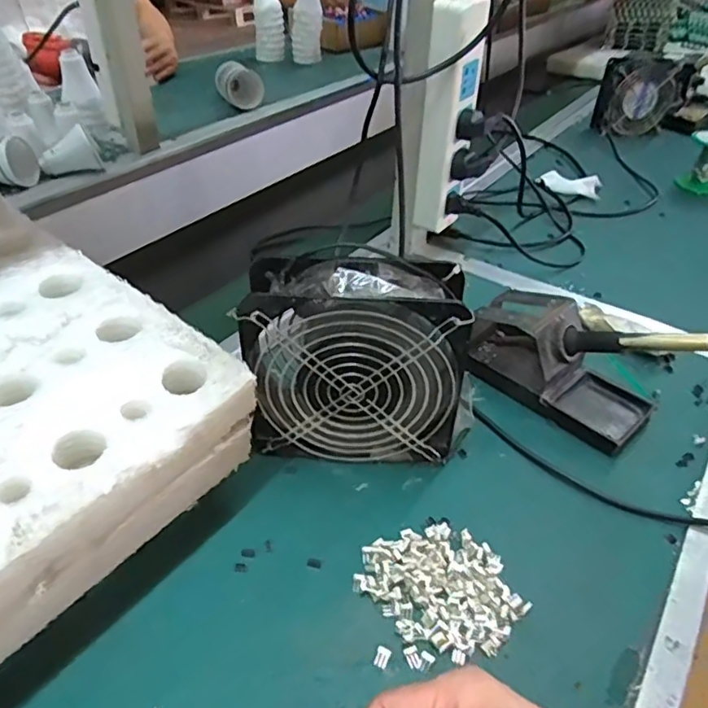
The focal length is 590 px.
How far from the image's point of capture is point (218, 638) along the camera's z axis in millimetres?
350

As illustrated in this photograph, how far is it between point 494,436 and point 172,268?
533 mm

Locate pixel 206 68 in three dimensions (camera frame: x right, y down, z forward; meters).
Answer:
(-0.336, -0.648, 1.330)

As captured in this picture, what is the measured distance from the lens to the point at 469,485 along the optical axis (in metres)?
0.437

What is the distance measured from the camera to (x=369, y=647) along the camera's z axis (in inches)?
13.57

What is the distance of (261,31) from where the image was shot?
4.615 feet

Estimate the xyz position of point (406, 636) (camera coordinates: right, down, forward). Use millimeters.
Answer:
(31, 168, 347)

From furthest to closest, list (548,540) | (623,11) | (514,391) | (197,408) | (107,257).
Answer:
1. (623,11)
2. (107,257)
3. (514,391)
4. (548,540)
5. (197,408)

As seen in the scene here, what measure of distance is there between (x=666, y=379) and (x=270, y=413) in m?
0.362

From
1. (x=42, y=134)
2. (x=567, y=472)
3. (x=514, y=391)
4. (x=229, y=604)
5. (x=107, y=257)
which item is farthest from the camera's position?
(x=42, y=134)

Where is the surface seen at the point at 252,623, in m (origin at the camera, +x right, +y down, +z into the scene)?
(-0.062, 0.164, 0.357)

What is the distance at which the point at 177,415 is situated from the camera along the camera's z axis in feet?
1.067

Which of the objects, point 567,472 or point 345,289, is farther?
point 567,472

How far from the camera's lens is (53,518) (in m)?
0.272

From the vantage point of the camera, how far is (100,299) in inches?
15.15

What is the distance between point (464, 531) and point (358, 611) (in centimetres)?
9.1

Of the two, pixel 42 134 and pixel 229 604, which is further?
pixel 42 134

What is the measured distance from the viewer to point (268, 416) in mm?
426

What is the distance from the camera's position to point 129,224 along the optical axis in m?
0.727

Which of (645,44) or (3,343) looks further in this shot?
(645,44)

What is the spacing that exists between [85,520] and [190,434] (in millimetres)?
67

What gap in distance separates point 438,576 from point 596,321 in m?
0.328
